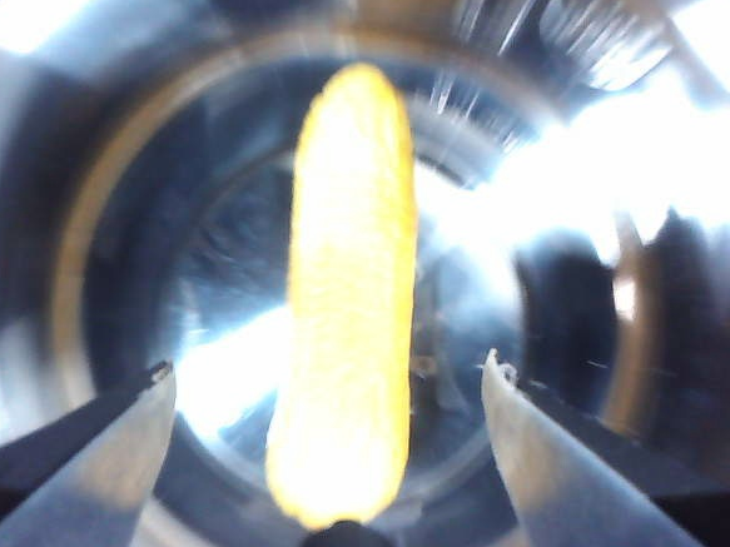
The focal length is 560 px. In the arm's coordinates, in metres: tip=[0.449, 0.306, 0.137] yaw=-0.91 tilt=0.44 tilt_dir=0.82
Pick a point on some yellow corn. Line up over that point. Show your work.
Yellow corn: pixel (348, 293)
Spot straight below the gripper: (346, 361)
Error right in the image ≈ 0.000 m
Error up in the image ≈ 0.020 m
Image right, in the arm's axes = (cos(yaw), sin(yaw)) = (cos(-0.91), sin(-0.91)) = (0.614, -0.790)
Image up, in the arm's axes = (-sin(yaw), cos(yaw)) = (0.790, 0.614)
Move = error right × image right + error up × image up = 0.000 × (0.614, -0.790) + 0.020 × (0.790, 0.614) = (0.016, 0.012) m
Target = tip + move = (0.449, 0.306) + (0.016, 0.012) = (0.465, 0.318) m
Length of the move = √(0.016² + 0.012²) = 0.02000 m
Already lined up (within 0.02 m)? 0.02000 ≥ 0.02, so no
